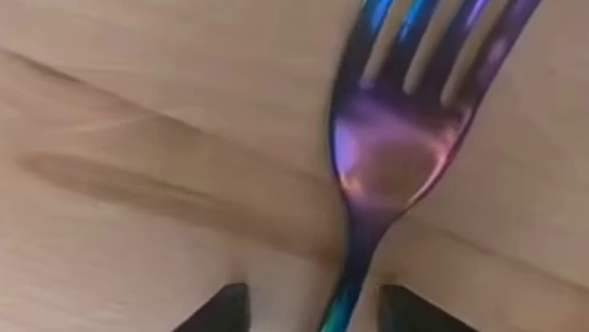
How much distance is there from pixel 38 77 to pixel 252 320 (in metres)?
0.05

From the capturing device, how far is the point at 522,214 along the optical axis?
0.284 feet

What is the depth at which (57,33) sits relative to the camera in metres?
0.08

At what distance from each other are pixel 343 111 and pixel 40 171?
0.04 meters

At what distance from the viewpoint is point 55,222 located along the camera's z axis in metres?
0.09

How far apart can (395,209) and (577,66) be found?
0.03 m

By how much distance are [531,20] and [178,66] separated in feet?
0.15

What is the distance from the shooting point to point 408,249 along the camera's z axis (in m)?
0.09

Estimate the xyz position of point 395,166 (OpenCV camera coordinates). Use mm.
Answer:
(14, 0, 85)

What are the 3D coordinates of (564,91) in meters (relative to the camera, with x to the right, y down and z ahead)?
(0.036, -0.010, 0.082)

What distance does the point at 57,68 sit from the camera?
0.08m

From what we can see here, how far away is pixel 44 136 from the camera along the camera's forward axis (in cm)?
8.2

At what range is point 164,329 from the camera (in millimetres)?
91

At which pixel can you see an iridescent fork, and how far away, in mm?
[381,151], 84 mm

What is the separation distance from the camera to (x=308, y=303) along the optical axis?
90 mm
